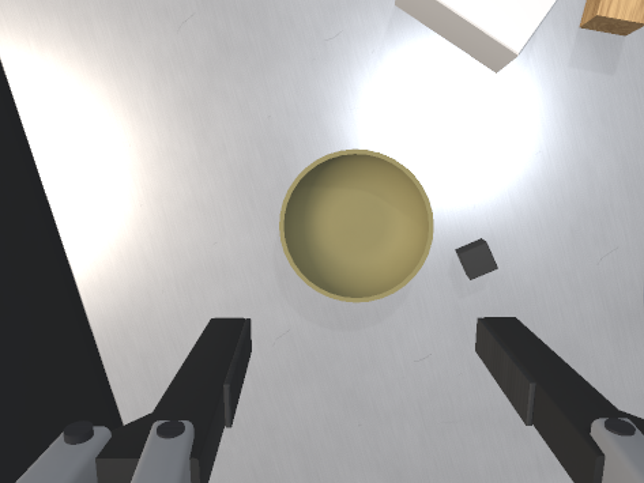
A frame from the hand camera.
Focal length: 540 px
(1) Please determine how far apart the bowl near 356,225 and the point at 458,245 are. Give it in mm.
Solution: 70
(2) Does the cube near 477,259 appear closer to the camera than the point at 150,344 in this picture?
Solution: yes
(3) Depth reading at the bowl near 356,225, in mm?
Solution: 366
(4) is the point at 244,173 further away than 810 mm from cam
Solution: no
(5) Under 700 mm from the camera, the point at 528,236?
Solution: yes
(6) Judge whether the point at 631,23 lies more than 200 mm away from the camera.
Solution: yes
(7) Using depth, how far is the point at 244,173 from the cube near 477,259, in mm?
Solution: 166
